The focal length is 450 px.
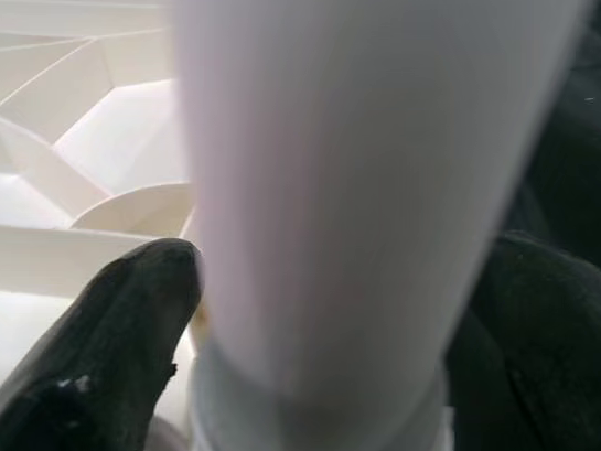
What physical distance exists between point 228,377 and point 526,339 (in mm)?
51

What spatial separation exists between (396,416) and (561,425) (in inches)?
0.97

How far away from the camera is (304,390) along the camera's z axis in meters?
0.070

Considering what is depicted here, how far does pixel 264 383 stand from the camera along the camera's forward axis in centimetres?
7.4

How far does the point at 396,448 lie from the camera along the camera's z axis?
0.257 ft

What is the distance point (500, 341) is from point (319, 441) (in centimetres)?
3.6

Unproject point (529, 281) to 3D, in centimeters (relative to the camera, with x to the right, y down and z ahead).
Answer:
(3.8, 0.9, 7.5)

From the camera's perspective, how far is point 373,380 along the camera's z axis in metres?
0.069

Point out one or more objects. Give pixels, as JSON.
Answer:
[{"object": "leg", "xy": [371, 169]}]

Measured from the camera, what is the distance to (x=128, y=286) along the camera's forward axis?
7.2cm

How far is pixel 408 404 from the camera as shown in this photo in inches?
3.03

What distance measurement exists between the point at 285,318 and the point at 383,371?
0.018 m

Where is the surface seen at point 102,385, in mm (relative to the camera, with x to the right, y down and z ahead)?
(-27, 22, 60)

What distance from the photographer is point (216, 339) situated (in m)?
0.081

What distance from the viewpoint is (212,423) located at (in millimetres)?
84
